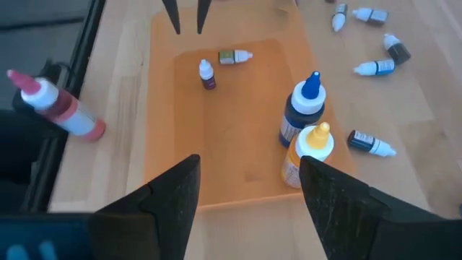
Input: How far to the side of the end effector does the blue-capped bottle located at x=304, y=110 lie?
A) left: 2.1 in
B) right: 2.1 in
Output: B
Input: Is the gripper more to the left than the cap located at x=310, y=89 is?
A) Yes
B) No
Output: A
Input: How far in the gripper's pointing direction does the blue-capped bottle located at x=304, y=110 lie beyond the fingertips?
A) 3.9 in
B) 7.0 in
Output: A
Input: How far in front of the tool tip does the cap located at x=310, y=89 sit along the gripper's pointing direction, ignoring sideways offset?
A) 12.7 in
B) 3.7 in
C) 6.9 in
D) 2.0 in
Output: B
